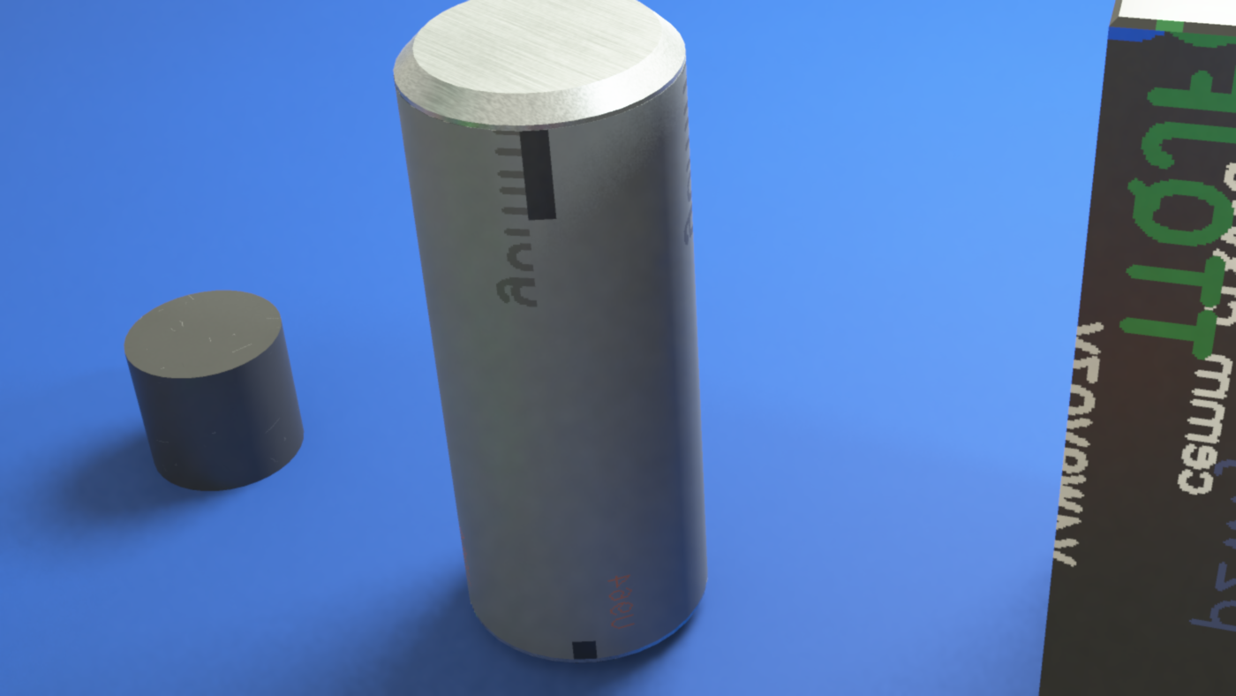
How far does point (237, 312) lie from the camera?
0.435 metres

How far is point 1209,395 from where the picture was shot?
0.190 meters

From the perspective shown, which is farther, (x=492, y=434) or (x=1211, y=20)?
(x=492, y=434)

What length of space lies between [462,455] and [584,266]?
5.8 cm

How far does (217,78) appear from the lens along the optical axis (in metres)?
0.625

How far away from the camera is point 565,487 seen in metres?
0.343

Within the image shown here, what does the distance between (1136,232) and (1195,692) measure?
0.064 m

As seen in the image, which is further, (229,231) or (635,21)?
(229,231)

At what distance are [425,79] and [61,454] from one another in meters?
0.191

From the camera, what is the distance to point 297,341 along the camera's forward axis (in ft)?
1.588

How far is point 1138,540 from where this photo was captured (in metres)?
0.204

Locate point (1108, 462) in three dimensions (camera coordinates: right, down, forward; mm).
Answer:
(55, 13, 199)

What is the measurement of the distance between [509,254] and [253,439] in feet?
0.452

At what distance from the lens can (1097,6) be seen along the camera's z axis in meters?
0.629

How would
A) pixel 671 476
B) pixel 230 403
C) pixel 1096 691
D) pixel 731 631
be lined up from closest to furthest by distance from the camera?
pixel 1096 691
pixel 671 476
pixel 731 631
pixel 230 403

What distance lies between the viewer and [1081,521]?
205 millimetres

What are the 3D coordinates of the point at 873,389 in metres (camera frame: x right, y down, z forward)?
(0.065, 0.011, 0.450)

